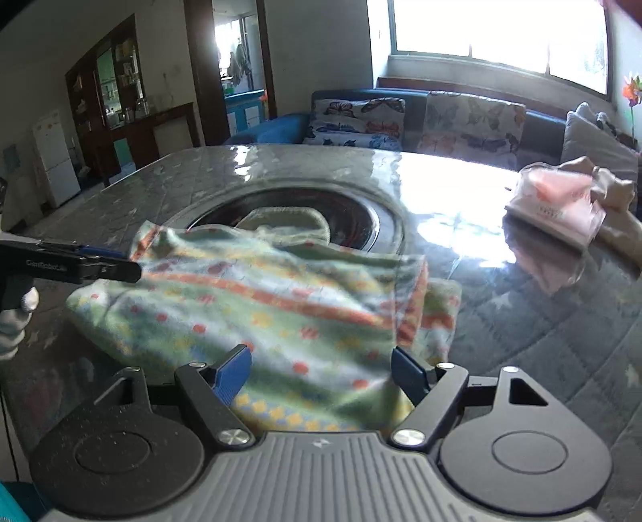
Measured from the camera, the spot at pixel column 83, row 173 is 334.1 cm away.
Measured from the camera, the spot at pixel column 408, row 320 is 18.6 cm away.
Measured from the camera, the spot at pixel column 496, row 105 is 129.1 cm away.
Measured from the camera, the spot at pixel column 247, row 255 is 25.4 cm away.
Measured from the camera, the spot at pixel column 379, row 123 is 162.0 cm away.
